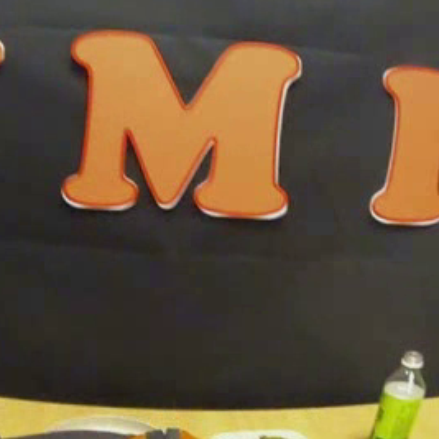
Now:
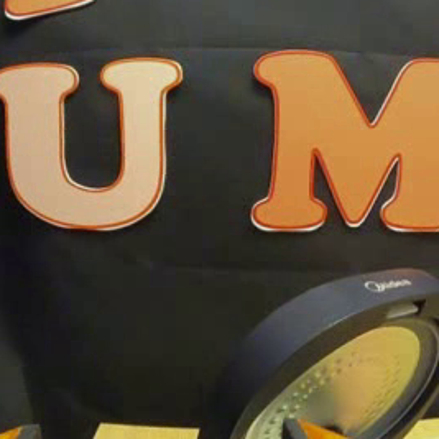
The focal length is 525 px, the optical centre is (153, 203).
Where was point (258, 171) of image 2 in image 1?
[72, 149]
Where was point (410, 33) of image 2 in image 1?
[242, 19]
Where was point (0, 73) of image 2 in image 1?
out of view
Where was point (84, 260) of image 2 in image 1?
out of view
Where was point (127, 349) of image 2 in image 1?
out of view
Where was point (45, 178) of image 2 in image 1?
out of view
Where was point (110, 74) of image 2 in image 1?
out of view
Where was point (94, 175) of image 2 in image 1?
out of view
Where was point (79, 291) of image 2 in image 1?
out of view
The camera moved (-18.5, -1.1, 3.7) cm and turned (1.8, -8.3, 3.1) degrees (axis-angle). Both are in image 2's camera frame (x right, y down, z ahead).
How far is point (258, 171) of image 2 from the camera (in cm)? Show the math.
In image 1: (72, 149)
Lens distortion: too large to triangulate
Depth ≈ 82.2 cm
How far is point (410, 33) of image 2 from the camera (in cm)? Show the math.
In image 1: (242, 19)
Lens distortion: too large to triangulate
Depth ≈ 75.7 cm
